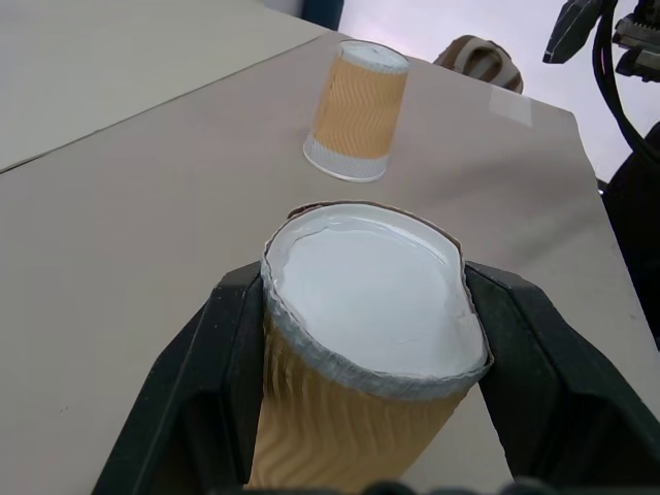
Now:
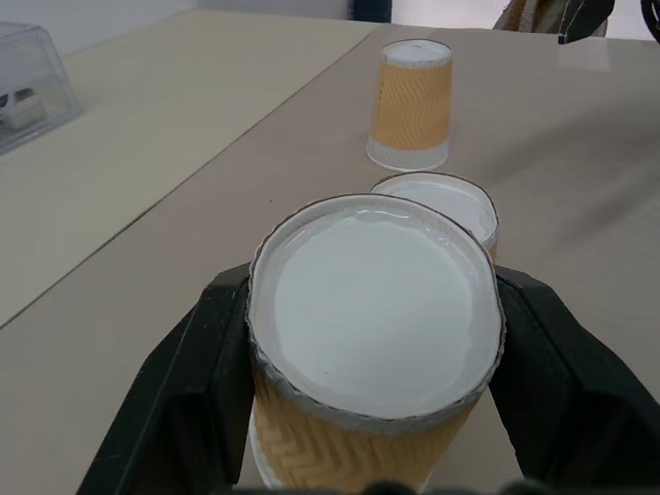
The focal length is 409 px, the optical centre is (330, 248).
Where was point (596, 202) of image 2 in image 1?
[520, 241]
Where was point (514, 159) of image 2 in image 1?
[448, 186]
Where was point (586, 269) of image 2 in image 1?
hidden
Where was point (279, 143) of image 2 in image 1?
[207, 121]
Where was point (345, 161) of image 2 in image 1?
[280, 155]
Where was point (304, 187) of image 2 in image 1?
[230, 173]
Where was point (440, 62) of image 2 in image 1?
[398, 70]
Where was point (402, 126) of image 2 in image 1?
[347, 129]
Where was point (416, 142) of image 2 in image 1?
[358, 149]
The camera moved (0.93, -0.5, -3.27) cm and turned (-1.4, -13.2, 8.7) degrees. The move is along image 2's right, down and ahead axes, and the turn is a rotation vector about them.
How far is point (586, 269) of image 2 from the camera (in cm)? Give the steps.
In image 1: hidden, so can't triangulate
Depth by eye ≈ 25.2 cm
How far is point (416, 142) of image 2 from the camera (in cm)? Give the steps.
In image 1: (358, 149)
Lens distortion: small
Without the rotation = (358, 149) rotated by (1.4, 13.2, -8.7) degrees = (439, 124)
Parallax in x = 439 - 416 = 23 px
Pixels from centre = 439 - 330 = 109 px
Depth = (focal length · move right - pixels from centre · move ahead) / parallax = (409 · 0.93 - 109 · (-3.27)) / 23 = (380.37 - (-356.43)) / 23 = 736.8 / 23 = 32.0 cm
